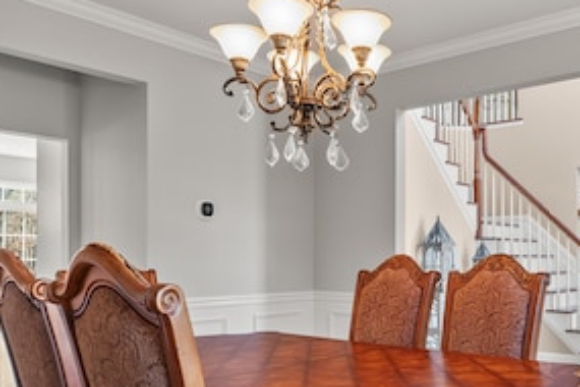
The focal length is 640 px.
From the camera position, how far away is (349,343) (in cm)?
266

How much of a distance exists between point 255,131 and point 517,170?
13.8 feet

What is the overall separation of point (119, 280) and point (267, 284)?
11.7 feet

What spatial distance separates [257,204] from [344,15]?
8.73 feet

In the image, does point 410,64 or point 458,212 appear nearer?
point 410,64

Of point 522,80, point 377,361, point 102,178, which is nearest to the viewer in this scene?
point 377,361

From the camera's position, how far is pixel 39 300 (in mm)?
1728

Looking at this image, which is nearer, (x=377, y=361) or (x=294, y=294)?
(x=377, y=361)

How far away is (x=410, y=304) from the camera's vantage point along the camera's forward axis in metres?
2.78

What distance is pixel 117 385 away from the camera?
1.41 meters

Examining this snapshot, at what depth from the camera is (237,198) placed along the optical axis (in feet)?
15.6

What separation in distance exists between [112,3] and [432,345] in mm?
3602

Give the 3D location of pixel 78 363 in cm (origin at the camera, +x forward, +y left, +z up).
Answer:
(166, 50, -42)

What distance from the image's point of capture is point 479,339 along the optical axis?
245 cm

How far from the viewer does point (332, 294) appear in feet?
16.3

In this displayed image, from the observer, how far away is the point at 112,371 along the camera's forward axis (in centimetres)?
141

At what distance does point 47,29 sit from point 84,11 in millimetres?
237

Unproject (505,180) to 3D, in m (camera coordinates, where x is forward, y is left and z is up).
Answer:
(6.80, -2.37, 0.15)

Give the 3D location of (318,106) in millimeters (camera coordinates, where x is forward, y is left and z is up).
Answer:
(2540, -123, 326)

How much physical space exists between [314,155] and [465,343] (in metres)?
2.95

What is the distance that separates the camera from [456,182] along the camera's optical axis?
677 cm

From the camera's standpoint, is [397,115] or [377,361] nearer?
[377,361]

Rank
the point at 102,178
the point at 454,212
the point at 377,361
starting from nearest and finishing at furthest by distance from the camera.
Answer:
the point at 377,361 → the point at 102,178 → the point at 454,212
